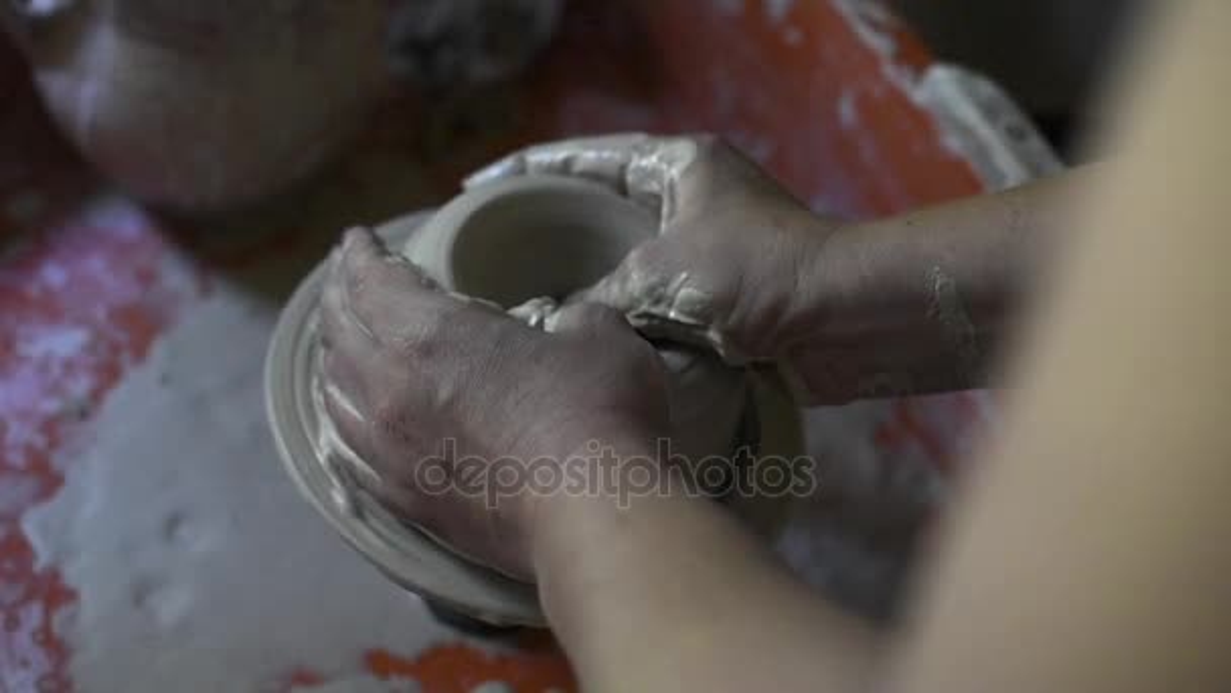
Before I do anything, I need to know how wide the pottery wheel at 375,519 is. Reply in plain English. -> roughly 23.0 cm
From where this photo was taken, how far away is the pottery wheel at 375,519? Reply in plain English. -> Depth: 77.2 cm.
